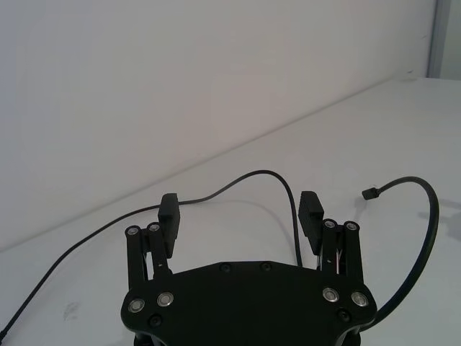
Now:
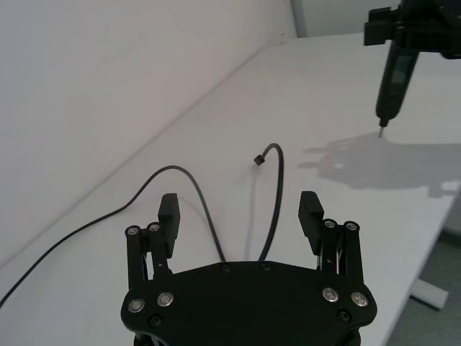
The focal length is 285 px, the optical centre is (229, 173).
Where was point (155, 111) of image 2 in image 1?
[260, 115]
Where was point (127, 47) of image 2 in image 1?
[254, 45]
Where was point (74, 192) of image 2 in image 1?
[163, 170]
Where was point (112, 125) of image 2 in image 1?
[216, 117]
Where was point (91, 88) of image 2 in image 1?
[210, 76]
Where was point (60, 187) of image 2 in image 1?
[152, 161]
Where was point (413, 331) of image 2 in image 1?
out of view
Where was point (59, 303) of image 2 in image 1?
[122, 272]
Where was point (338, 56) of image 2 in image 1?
out of view
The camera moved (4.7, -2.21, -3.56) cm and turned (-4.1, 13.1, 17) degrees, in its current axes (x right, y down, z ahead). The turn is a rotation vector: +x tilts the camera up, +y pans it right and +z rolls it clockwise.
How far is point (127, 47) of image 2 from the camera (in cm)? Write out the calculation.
Same point in image 1: (254, 45)
Lens distortion: small
Corrected for the turn = (254, 45) rotated by (4.1, -13.1, -17) degrees = (145, 25)
Parallax in y = 25 - 47 = -22 px
Pixels from centre = 25 - 173 = -148 px
Depth = (focal length * move down - pixels from centre * move ahead) / parallax = (285 * (-2.21) - (-148) * (-3.56)) / (-22) = (-629.85 - 526.88) / (-22) = -1156.73 / (-22) = 52.6 cm
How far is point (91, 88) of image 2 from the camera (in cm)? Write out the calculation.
Same point in image 1: (210, 76)
Lens distortion: small
Corrected for the turn = (210, 76) rotated by (4.1, -13.1, -17) degrees = (108, 68)
Parallax in y = 68 - 88 = -20 px
Pixels from centre = 68 - 173 = -105 px
Depth = (focal length * move down - pixels from centre * move ahead) / parallax = (285 * (-2.21) - (-105) * (-3.56)) / (-20) = (-629.85 - 373.8) / (-20) = -1003.65 / (-20) = 50.2 cm
